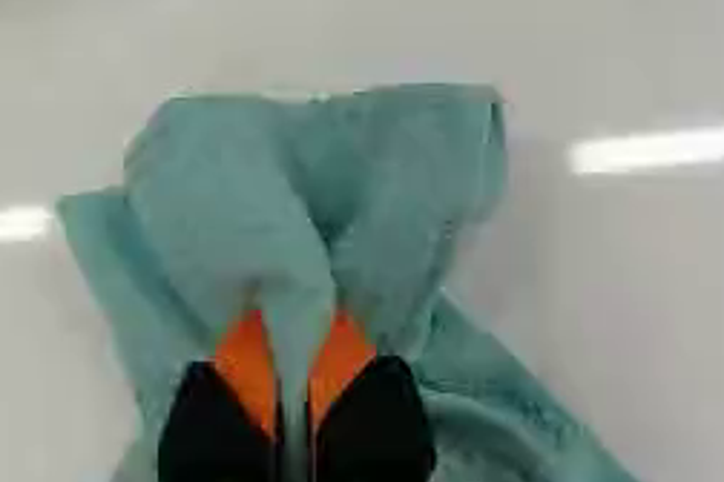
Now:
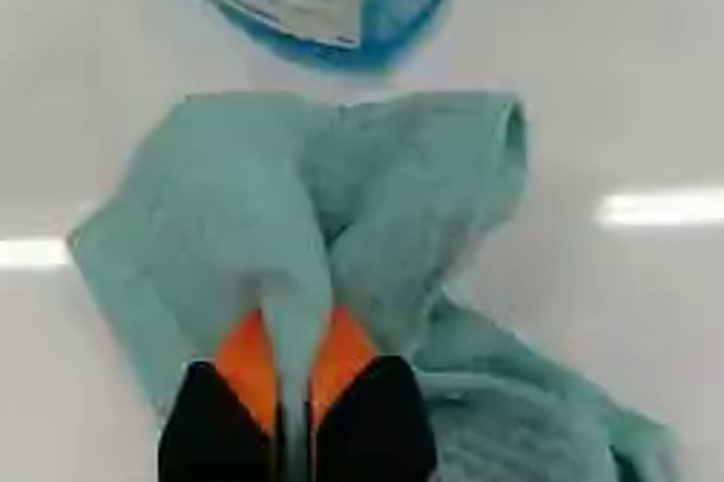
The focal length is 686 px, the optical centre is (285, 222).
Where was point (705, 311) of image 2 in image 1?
[520, 70]
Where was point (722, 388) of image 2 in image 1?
[531, 130]
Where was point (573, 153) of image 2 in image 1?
out of view
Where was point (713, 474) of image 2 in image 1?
[520, 196]
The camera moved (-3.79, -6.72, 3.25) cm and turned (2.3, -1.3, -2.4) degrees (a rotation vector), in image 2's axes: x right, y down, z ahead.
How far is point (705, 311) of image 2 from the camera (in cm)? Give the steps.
In image 1: (520, 70)
Lens distortion: small
Without the rotation = (520, 70) rotated by (-2.3, 1.3, 2.4) degrees = (541, 108)
Shift in y = 108 - 311 = -203 px
Pixels from centre = 108 - 222 = -114 px
Depth = (focal length * move down - pixels from centre * move ahead) / shift = (686 * (-6.72) - (-114) * 3.25) / (-203) = (-4609.92 - (-370.5)) / (-203) = -4239.42 / (-203) = 20.9 cm
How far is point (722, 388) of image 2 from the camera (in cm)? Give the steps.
In image 1: (531, 130)
Lens distortion: small
Without the rotation = (531, 130) rotated by (-2.3, 1.3, 2.4) degrees = (551, 168)
Shift in y = 168 - 388 = -220 px
Pixels from centre = 168 - 222 = -54 px
Depth = (focal length * move down - pixels from centre * move ahead) / shift = (686 * (-6.72) - (-54) * 3.25) / (-220) = (-4609.92 - (-175.5)) / (-220) = -4434.42 / (-220) = 20.2 cm
